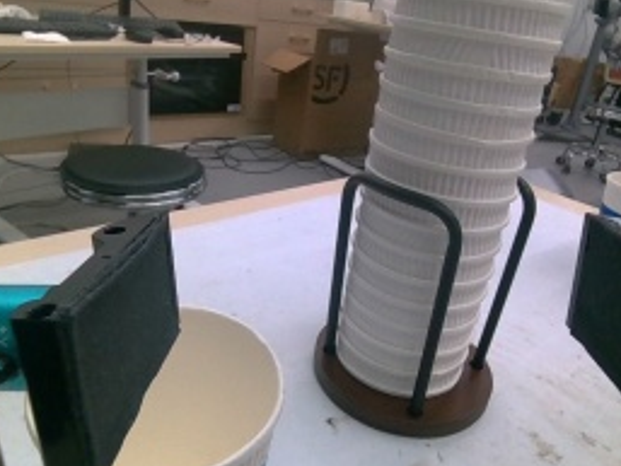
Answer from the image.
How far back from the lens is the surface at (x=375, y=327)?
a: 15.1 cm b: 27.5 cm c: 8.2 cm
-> b: 27.5 cm
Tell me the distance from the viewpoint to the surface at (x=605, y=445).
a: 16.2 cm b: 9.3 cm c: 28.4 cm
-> c: 28.4 cm
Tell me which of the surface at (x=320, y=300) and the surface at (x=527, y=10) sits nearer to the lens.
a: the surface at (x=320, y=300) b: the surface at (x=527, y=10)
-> b: the surface at (x=527, y=10)
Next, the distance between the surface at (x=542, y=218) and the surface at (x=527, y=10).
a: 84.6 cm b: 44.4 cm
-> b: 44.4 cm
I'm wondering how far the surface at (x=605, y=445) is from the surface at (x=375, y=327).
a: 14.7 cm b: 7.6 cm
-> a: 14.7 cm
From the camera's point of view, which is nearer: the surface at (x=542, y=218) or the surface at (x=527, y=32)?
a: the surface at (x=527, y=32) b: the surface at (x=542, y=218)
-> a: the surface at (x=527, y=32)
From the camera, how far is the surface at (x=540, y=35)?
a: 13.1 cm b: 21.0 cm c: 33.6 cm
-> b: 21.0 cm
